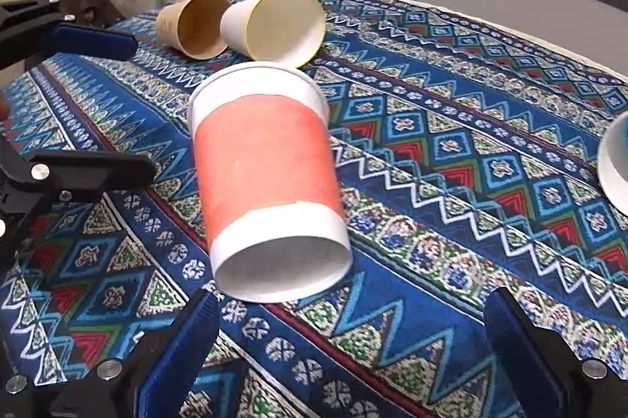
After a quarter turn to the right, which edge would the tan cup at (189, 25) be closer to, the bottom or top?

top

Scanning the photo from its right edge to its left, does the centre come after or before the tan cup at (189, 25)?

before

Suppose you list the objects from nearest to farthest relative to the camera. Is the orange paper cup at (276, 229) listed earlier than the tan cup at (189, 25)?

yes

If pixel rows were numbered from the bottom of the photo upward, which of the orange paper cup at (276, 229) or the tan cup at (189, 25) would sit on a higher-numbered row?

the tan cup

